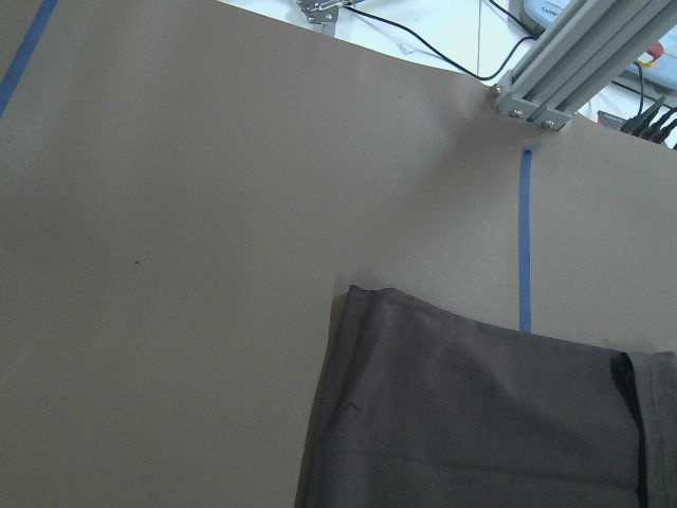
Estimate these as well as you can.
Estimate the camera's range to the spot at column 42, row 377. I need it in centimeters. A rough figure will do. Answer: Approximately 28cm.
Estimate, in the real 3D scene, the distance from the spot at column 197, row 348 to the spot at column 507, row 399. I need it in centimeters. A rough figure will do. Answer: Around 22cm.
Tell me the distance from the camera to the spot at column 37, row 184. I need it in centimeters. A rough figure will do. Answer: Roughly 32cm.
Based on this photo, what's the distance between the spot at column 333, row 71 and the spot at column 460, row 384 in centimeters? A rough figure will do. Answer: 27cm
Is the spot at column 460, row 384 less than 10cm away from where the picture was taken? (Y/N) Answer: N
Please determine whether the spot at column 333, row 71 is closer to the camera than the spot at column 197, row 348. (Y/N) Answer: N
